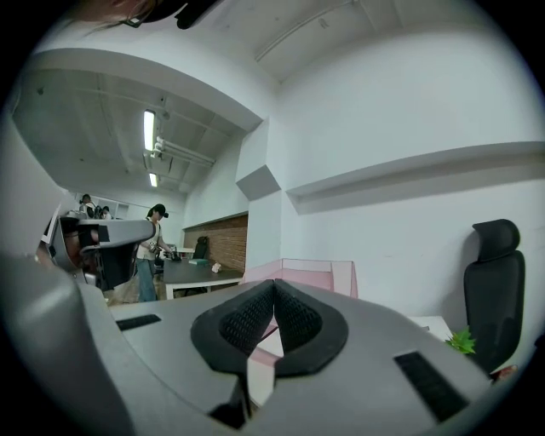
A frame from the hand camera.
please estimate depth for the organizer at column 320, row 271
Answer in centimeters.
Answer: Close to 52.2 cm.
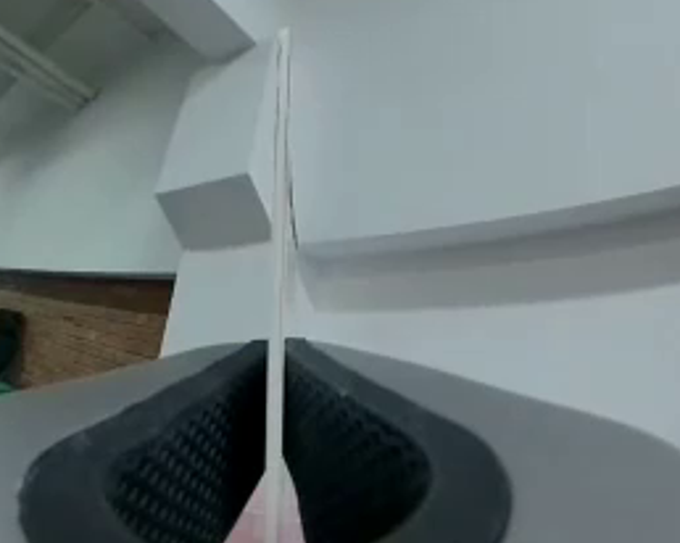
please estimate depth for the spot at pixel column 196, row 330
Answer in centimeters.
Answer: Close to 112.9 cm.
